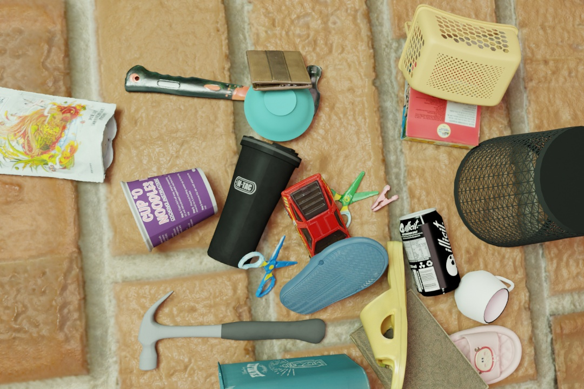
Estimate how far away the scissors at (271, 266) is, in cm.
84.2
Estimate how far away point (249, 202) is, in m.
0.782
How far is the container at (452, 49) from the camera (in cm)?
86.8
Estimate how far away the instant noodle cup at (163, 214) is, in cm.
81.2
